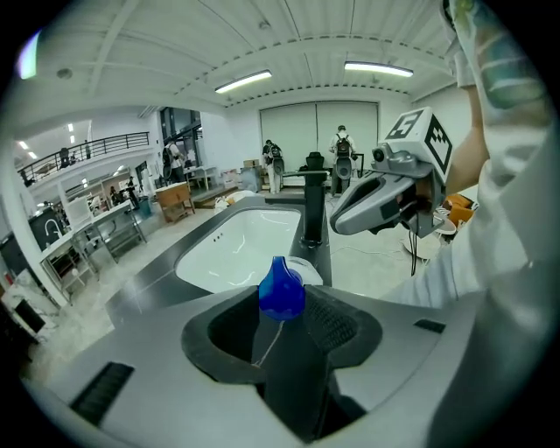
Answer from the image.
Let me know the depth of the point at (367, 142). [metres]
3.21 meters
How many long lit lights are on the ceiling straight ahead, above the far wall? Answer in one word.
Two
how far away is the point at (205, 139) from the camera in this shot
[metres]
4.11 meters
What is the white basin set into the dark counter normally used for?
It is a sink, normally used for washing things with water.
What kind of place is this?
It is a large indoor workspace with white walls, a high ceiling and a railed upper level.
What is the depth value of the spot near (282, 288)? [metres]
0.09 meters
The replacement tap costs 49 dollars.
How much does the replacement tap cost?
The replacement tap costs 49 dollars.
